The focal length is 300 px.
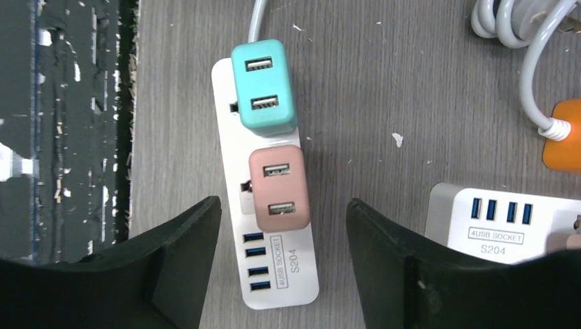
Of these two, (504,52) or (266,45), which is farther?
(504,52)

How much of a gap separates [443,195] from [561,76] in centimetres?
12.1

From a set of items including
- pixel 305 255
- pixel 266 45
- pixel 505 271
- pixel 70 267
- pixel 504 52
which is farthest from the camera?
pixel 504 52

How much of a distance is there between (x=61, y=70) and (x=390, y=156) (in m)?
0.24

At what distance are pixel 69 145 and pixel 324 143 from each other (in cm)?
18.6

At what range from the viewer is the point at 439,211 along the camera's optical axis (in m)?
0.20

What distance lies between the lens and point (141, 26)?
213 millimetres

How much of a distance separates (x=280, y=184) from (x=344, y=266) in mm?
109

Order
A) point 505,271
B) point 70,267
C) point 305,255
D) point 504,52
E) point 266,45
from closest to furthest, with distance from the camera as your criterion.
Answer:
point 505,271
point 70,267
point 266,45
point 305,255
point 504,52

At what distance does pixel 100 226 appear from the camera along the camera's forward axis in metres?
0.22

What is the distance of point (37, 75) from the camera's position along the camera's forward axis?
21.3 cm

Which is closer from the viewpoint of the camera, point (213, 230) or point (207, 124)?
point (213, 230)

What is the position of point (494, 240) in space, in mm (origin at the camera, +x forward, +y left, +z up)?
(181, -124, -46)

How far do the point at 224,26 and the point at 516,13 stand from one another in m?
0.18

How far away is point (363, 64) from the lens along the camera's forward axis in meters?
0.21

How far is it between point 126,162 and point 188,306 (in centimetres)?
15.3

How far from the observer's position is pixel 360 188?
0.21 m

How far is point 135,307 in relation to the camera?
67 mm

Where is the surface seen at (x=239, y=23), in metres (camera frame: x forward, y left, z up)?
(0.212, 0.036, 0.100)

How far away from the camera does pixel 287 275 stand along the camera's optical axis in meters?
0.18

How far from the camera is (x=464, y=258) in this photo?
0.07 m

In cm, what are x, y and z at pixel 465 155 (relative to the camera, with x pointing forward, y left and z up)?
(21.1, -12.4, 0.6)

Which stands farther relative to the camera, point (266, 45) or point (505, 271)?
point (266, 45)
